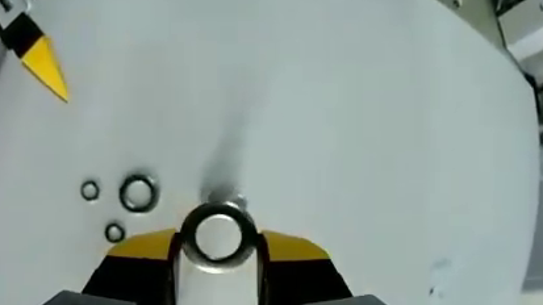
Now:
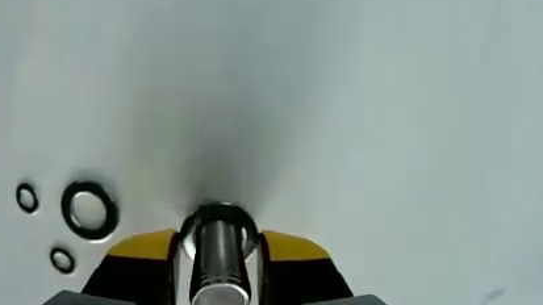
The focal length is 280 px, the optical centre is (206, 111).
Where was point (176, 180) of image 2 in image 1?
[194, 171]
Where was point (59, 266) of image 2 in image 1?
[111, 238]
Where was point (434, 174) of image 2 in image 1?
[352, 166]
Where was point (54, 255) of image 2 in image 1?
[109, 230]
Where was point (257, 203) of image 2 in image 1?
[240, 182]
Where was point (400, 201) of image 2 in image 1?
[329, 183]
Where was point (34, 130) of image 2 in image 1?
[100, 145]
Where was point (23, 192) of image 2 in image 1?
[87, 186]
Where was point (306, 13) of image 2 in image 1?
[263, 77]
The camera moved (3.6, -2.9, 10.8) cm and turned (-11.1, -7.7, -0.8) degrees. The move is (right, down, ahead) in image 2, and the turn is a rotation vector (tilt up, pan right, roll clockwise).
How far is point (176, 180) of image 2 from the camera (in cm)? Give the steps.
Same point in image 1: (194, 171)
Lens distortion: small
Without the rotation = (194, 171) rotated by (11.1, 7.7, 0.8) degrees = (231, 116)
Disparity in y = 116 - 180 = -64 px
Pixels from centre = 116 - 111 = 5 px
Depth = (focal length * move down - pixels from centre * move ahead) / disparity = (280 * (-2.9) - 5 * 10.8) / (-64) = (-812 - 54) / (-64) = -866 / (-64) = 13.5 cm
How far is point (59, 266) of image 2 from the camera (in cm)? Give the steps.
Same point in image 1: (111, 238)
Lens distortion: too large to triangulate
Estimated depth: about 13.3 cm
